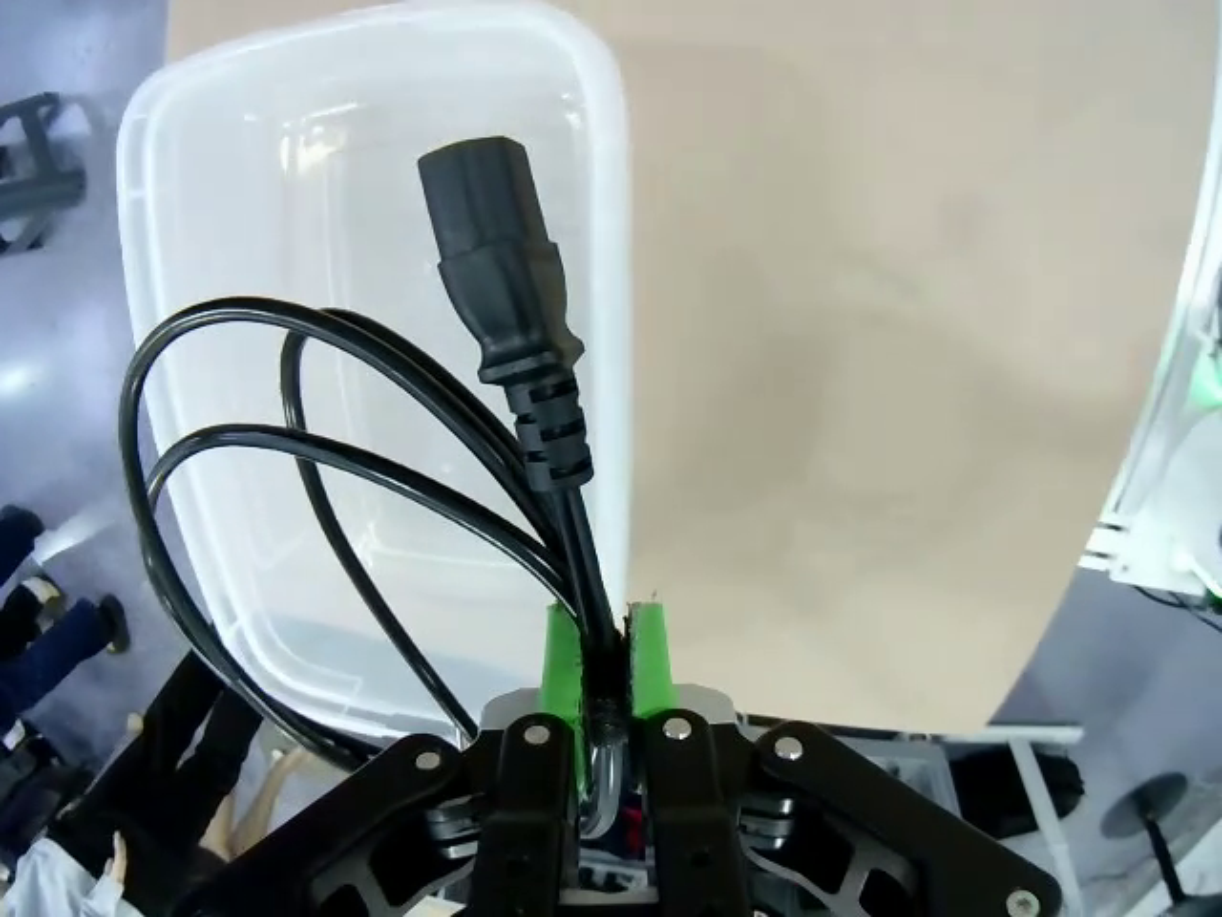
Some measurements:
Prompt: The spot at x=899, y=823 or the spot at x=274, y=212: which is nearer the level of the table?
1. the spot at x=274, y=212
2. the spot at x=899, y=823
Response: 1. the spot at x=274, y=212

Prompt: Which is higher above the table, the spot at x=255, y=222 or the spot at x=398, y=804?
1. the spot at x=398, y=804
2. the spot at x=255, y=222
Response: 1. the spot at x=398, y=804

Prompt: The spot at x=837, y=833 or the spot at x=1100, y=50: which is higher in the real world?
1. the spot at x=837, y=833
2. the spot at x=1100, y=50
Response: 1. the spot at x=837, y=833

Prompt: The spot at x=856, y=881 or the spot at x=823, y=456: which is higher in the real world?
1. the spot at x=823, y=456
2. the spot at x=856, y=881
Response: 2. the spot at x=856, y=881

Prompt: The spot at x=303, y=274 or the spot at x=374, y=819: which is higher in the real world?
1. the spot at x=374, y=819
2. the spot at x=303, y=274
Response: 1. the spot at x=374, y=819

